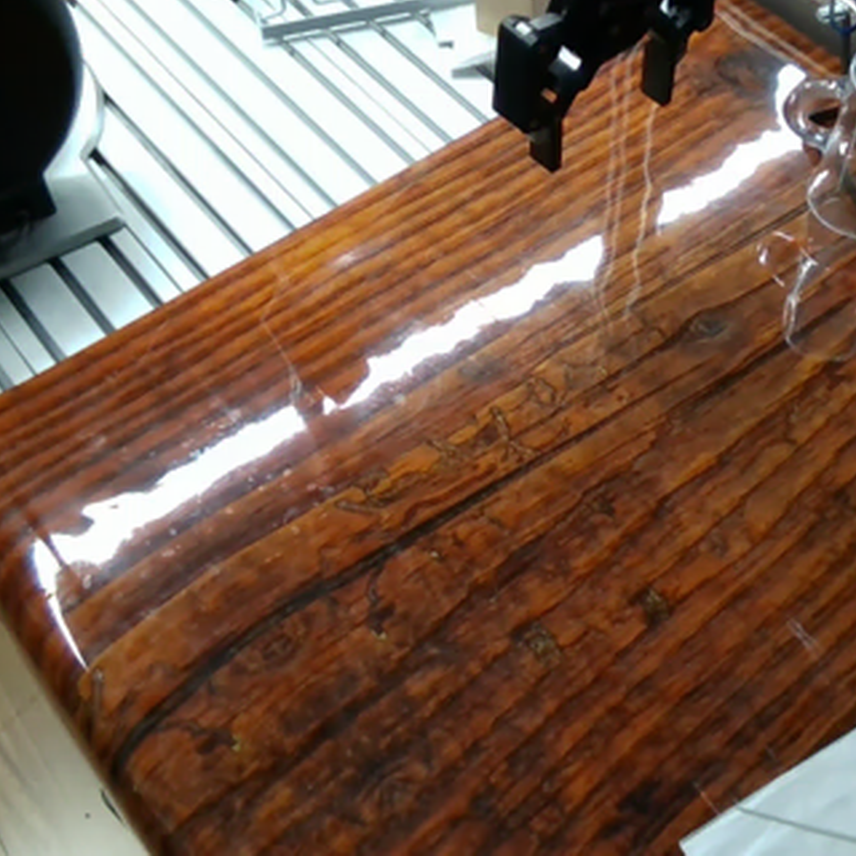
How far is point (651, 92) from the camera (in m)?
0.761
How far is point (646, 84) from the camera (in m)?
0.761
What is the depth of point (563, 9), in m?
0.650
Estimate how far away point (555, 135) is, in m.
0.697
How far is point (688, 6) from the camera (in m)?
0.728
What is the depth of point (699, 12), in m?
0.716
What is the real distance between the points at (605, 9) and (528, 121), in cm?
7.2
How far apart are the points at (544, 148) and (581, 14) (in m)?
0.086
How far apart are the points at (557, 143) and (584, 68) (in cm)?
5.2
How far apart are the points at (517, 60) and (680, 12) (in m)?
0.128
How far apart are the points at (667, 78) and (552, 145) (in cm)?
9.1
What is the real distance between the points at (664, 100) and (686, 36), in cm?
4.6
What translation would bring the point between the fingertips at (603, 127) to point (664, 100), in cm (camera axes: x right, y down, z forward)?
3.8, -1.9, 1.1
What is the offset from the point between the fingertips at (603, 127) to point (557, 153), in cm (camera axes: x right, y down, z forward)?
-2.7, 2.2, -3.3
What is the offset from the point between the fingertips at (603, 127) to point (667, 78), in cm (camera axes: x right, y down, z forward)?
3.8, -2.9, -0.2
